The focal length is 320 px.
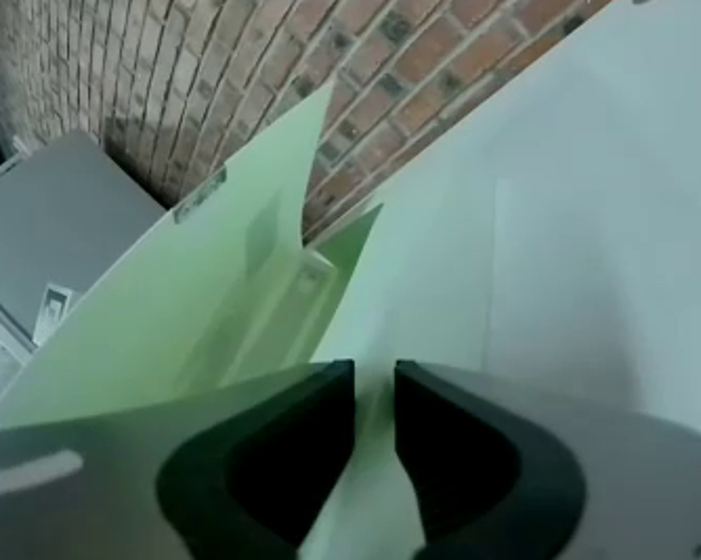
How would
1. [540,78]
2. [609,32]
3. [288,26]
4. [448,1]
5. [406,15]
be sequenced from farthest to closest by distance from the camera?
[288,26], [406,15], [448,1], [540,78], [609,32]

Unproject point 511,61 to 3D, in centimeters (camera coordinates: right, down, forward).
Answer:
(22.6, -29.6, 34.1)

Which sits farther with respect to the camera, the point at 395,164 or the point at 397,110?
the point at 395,164

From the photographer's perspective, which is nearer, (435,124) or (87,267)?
(435,124)

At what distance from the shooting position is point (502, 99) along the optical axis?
32.6 cm

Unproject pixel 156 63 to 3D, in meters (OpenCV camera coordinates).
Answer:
(-0.452, -0.459, 0.548)

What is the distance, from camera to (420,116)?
1.506ft

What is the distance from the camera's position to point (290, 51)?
1.450ft

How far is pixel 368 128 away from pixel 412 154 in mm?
91

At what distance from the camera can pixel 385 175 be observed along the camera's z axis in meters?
0.577

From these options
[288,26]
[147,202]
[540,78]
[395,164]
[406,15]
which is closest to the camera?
[540,78]

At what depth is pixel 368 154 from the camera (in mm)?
553

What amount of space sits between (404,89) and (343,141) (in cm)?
16.1

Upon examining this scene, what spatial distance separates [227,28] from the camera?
0.438m

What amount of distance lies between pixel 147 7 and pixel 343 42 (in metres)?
0.455

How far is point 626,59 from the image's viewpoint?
0.487ft

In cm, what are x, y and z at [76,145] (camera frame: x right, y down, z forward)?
(-81.7, -34.5, 72.0)

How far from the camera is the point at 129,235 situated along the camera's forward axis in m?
0.773

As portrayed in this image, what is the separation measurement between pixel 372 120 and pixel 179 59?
1.461 ft

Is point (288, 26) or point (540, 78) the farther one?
point (288, 26)

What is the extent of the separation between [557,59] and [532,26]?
0.093 m

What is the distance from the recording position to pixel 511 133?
0.252 meters

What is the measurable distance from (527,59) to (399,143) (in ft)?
0.824
